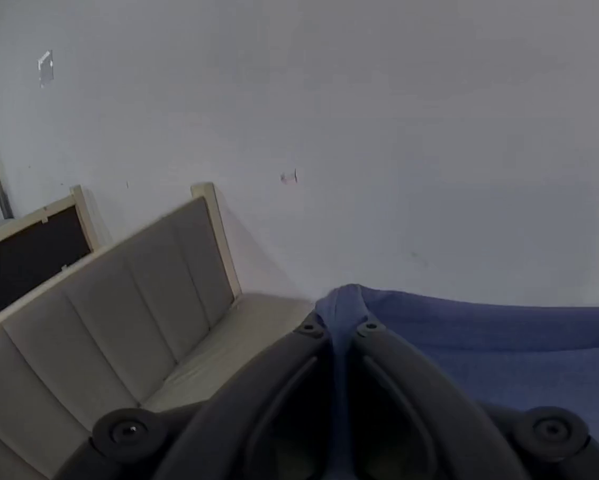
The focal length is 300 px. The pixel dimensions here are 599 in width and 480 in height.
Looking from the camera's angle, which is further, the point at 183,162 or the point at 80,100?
the point at 80,100

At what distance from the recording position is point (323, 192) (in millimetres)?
745

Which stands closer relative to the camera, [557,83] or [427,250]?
[557,83]

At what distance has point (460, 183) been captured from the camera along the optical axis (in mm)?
597

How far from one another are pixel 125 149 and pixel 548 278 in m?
1.430

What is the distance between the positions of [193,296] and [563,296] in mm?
1017

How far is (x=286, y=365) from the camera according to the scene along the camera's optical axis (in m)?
0.079

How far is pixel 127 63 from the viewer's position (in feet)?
2.676

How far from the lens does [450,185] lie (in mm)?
609

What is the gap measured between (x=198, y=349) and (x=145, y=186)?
0.612 m

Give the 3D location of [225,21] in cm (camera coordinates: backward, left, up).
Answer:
(-62.8, 21.3, 55.0)

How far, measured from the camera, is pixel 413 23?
0.473 m

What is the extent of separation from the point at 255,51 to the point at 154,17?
42.0 centimetres

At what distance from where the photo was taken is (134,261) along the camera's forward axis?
2.062ft

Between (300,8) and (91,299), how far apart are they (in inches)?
30.54

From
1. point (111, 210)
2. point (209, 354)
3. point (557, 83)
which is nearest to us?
point (557, 83)

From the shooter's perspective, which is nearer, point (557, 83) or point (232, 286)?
point (557, 83)

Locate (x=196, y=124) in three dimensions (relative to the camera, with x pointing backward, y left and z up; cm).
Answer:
(-80.5, 30.9, 32.4)

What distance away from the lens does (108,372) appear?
551 mm

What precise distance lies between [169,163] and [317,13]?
2.145 ft

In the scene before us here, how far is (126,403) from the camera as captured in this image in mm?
585

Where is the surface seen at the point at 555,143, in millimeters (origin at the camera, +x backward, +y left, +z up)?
(-463, -551, 186)

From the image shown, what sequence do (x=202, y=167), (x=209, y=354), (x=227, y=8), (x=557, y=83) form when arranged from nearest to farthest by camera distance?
1. (x=557, y=83)
2. (x=227, y=8)
3. (x=209, y=354)
4. (x=202, y=167)
